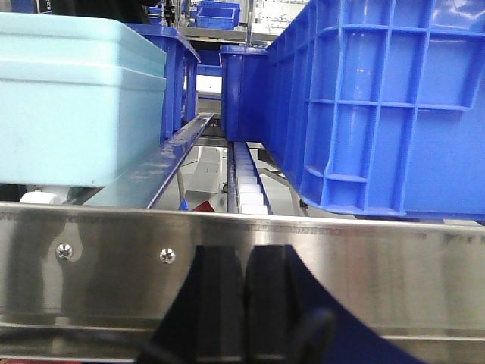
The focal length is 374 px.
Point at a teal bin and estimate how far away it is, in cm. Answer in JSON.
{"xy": [76, 98], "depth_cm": 28.5}
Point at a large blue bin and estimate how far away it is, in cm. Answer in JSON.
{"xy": [378, 114], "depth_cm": 25.6}
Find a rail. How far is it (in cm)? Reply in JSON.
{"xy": [363, 265], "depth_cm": 22.8}
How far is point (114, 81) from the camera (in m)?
0.297
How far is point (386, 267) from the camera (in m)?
0.228
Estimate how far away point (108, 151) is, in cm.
30.2
